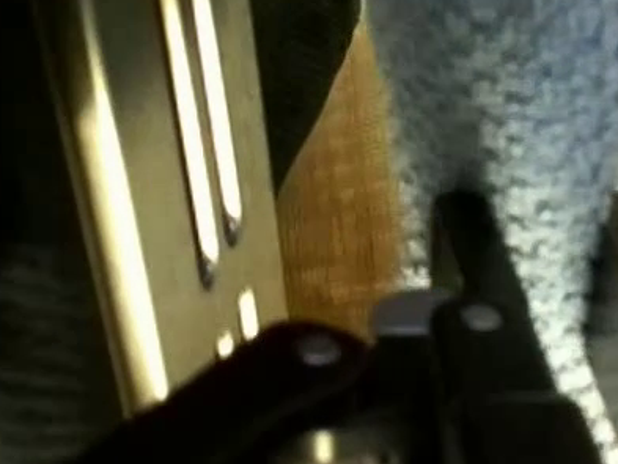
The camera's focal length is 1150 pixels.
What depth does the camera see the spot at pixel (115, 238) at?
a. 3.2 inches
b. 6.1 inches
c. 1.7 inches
b
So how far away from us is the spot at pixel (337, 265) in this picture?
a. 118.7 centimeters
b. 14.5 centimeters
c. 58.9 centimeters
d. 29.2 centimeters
a
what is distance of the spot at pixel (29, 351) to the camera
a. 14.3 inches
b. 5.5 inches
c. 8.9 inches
b
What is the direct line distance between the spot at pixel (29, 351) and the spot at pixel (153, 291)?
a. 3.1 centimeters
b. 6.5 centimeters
a
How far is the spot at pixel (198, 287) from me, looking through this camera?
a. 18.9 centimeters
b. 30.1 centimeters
a
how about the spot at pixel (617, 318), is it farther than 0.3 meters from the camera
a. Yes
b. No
b
